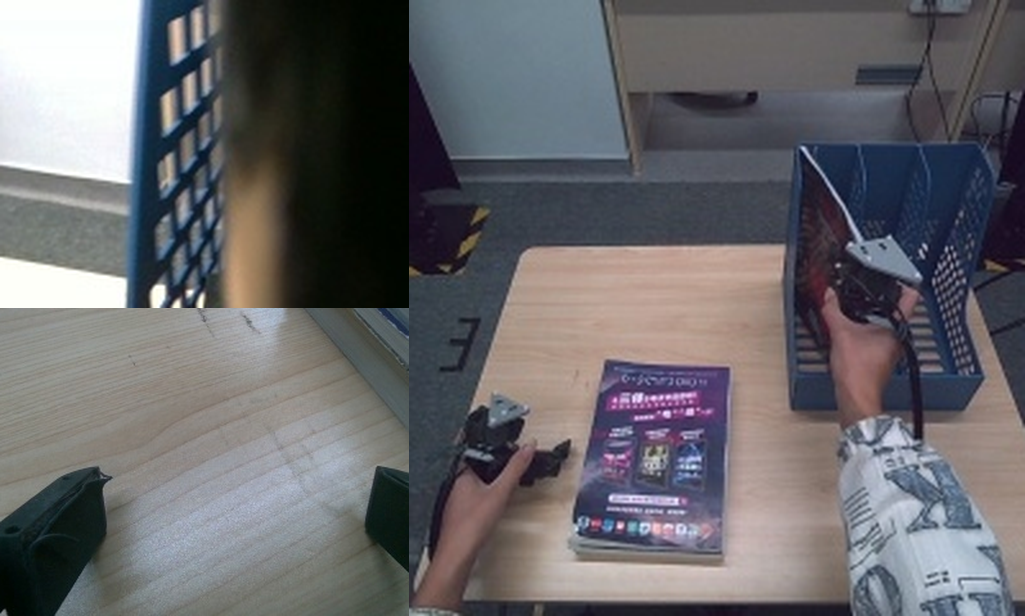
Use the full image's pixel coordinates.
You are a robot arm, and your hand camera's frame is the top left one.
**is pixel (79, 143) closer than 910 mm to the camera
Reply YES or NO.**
NO

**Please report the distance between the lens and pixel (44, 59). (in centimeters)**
Around 153.6 cm.

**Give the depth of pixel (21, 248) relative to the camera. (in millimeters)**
1502 mm from the camera.

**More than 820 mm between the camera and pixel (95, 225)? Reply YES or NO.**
YES

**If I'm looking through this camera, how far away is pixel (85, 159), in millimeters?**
I'd estimate 1641 mm.

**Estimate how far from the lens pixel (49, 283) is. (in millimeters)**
Depth: 425 mm.

